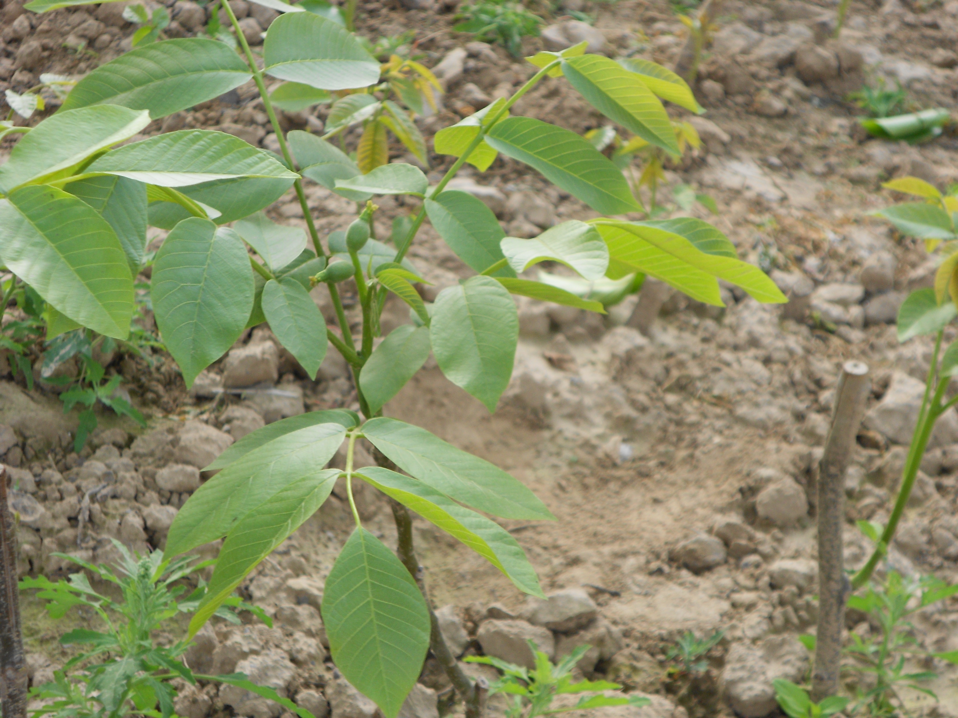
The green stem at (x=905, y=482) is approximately 10 millimeters in width.
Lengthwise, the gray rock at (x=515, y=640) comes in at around 60 millimeters.
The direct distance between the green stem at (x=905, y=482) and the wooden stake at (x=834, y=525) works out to 110 millimeters.
